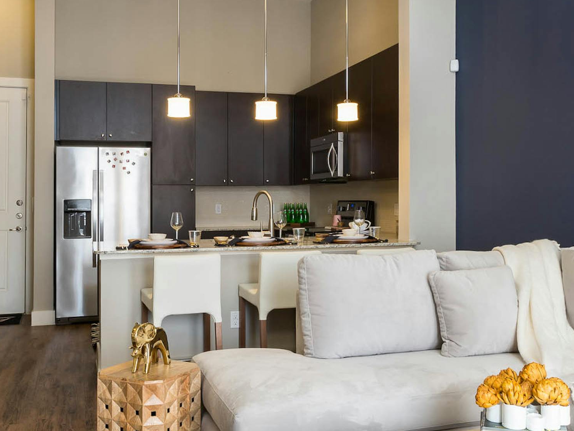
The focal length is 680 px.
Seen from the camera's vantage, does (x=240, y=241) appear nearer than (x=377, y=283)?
No

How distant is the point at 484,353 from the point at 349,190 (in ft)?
11.3

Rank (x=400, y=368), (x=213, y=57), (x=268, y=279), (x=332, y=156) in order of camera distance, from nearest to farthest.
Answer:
(x=400, y=368)
(x=268, y=279)
(x=332, y=156)
(x=213, y=57)

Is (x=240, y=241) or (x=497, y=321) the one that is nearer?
(x=497, y=321)

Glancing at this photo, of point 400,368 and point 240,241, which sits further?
point 240,241

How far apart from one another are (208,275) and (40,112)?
291cm

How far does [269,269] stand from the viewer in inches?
140

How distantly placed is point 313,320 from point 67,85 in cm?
390

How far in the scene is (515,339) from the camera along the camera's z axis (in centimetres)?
284

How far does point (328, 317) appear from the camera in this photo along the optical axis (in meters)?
2.78

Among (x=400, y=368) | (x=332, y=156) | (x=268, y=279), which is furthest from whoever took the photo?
(x=332, y=156)

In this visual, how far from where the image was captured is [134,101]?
236 inches

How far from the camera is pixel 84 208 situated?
578 cm

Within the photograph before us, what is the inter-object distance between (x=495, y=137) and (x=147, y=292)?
2.29 m

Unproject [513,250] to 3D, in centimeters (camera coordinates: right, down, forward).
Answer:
(102, 16, 306)

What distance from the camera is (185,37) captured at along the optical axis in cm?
652

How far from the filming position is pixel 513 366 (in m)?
2.65

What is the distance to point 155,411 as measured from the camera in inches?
90.2

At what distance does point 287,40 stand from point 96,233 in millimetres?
2706

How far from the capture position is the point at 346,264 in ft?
9.40

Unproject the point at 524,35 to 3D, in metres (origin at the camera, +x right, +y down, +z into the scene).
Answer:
(1.39, -1.05, 3.95)

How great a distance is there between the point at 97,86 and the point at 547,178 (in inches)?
150

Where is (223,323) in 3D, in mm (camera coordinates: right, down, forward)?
(-368, 631, 4013)
